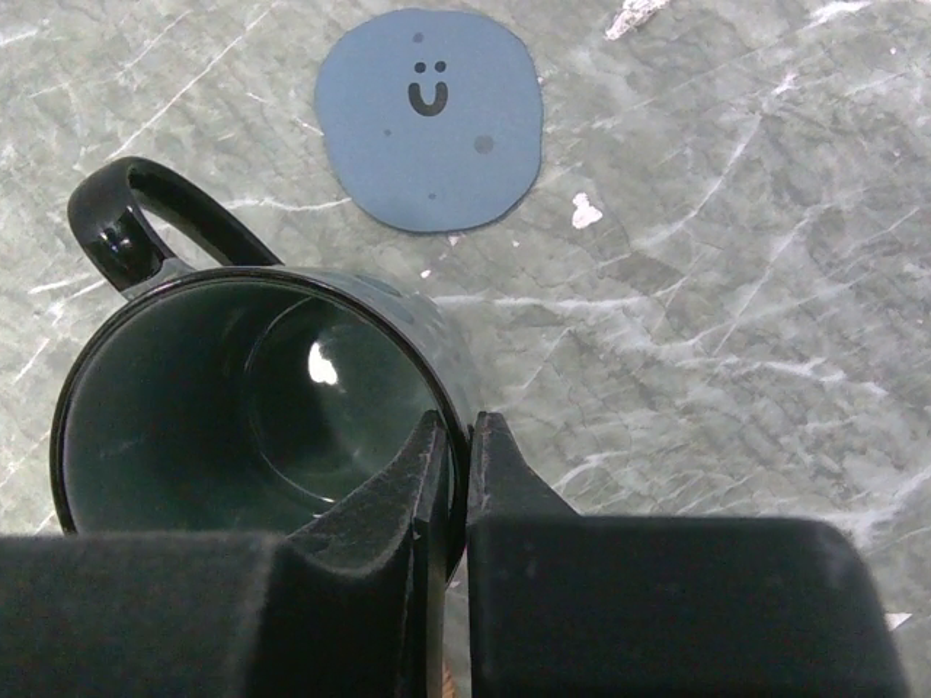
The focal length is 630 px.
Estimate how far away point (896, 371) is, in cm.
22.0
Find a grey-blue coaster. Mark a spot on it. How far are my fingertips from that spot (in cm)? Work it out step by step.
Where the fingertips would meet: pixel (468, 425), depth ≈ 14.9 cm
Grey-blue coaster: pixel (429, 119), depth ≈ 23.2 cm
Forward = object depth - fingertip depth = 23.2 - 14.9 = 8.3 cm
Right of the fingertips ≈ -1.7 cm
Down from the fingertips ≈ -10.2 cm
Distance = sqrt(forward^2 + right^2 + down^2) = sqrt(8.3^2 + (-1.7)^2 + (-10.2)^2) = 13.3 cm
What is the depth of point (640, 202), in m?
0.228
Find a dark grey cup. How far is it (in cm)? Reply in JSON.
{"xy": [243, 415], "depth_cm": 18.6}
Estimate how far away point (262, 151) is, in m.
0.237
